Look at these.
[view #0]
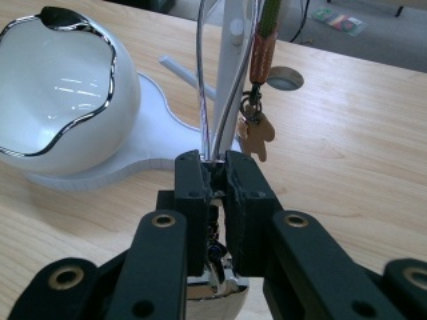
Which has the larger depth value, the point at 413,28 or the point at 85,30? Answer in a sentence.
The point at 413,28 is deeper.
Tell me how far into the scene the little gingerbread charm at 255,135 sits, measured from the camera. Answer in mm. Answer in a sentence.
The depth is 238 mm.
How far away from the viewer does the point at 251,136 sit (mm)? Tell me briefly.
About 244 mm from the camera.
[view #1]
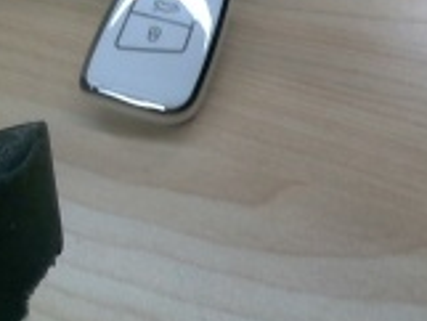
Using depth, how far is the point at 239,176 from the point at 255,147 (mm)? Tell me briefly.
Straight line: 12 mm.
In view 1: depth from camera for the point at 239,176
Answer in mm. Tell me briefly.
Looks like 192 mm.
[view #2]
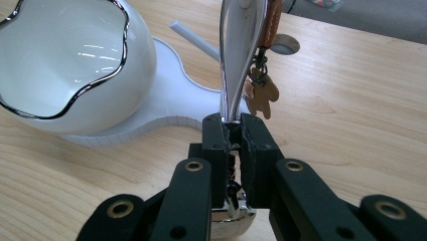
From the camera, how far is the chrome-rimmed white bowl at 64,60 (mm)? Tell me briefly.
Around 227 mm.
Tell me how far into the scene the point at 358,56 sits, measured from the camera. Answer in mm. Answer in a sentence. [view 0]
It's 1570 mm away.
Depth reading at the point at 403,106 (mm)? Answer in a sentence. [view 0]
That's 356 mm.
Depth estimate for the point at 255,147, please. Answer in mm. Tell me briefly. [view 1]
Estimated at 197 mm.
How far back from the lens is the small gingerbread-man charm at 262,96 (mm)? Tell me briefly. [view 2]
Depth: 194 mm.
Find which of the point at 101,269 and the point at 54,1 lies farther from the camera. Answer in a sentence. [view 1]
It would be the point at 54,1.
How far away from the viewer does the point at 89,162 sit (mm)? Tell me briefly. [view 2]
About 211 mm from the camera.
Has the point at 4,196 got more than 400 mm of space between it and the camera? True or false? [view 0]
False
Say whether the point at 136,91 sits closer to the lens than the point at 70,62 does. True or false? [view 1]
True
